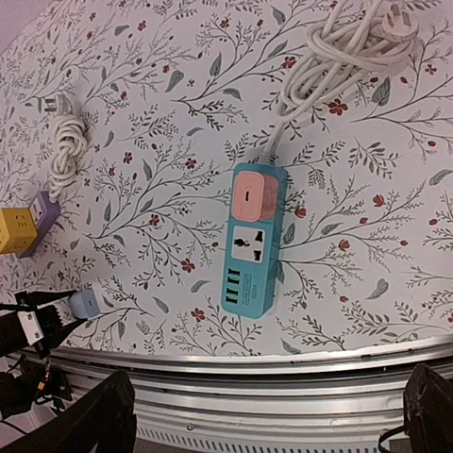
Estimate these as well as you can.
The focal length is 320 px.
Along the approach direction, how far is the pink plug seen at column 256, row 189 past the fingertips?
19.6 centimetres.
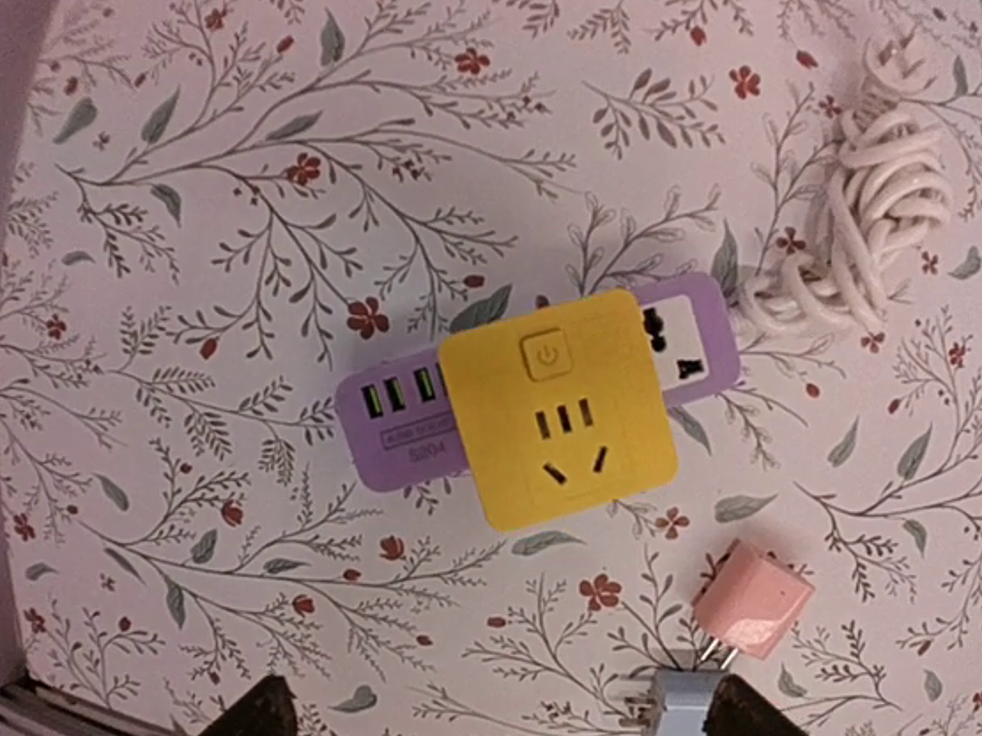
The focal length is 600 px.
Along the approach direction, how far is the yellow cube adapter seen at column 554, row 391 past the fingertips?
9.2 centimetres.
